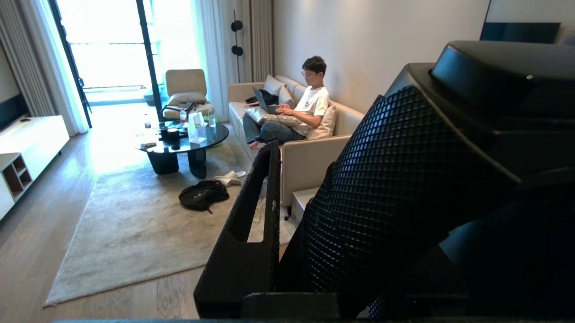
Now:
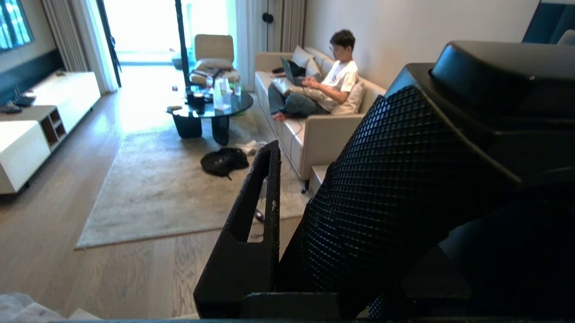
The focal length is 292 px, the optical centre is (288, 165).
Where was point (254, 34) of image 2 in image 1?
[224, 67]
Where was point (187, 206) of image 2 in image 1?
[167, 245]
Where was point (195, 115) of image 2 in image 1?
[170, 150]
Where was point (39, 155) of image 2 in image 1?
[3, 207]
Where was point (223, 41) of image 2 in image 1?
[195, 75]
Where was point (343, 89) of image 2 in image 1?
[316, 113]
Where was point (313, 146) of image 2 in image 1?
[292, 171]
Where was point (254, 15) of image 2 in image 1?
[223, 48]
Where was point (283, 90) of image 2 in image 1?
[257, 119]
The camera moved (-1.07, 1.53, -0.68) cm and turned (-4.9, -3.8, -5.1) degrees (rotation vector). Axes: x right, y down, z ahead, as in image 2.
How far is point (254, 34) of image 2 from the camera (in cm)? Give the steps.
In image 1: (224, 67)
Lens distortion: small
Corrected for the turn = (224, 67) rotated by (4.9, 3.8, 5.1) degrees = (252, 35)
Parallax in x = 252 - 254 = -2 px, too small to triangulate
Depth by eye ≈ 374.1 cm
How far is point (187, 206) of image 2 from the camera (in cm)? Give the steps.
In image 1: (167, 245)
Lens distortion: small
Corrected for the turn = (167, 245) rotated by (4.9, 3.8, 5.1) degrees = (186, 207)
Parallax in x = 186 - 187 = -1 px, too small to triangulate
Depth by eye ≈ 208.7 cm
